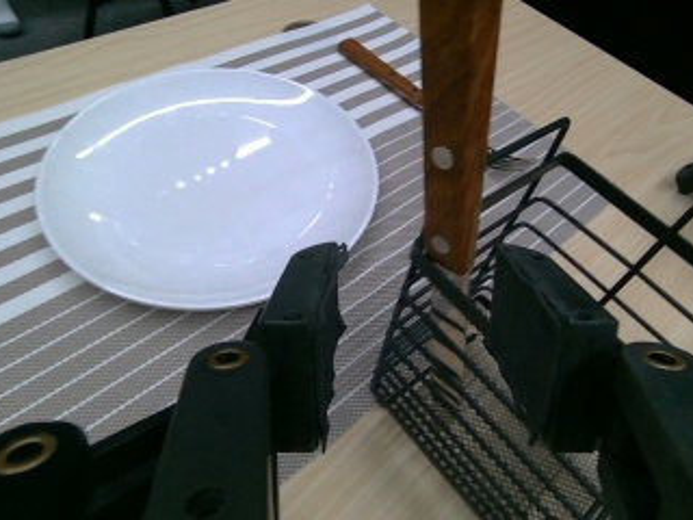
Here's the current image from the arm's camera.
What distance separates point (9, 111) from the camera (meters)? 0.337m.
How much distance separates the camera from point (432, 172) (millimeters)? 112mm.
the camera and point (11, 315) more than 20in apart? No.
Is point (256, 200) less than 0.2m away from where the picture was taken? No.
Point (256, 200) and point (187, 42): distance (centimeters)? 19.1cm.
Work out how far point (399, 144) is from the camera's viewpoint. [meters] 0.351m.
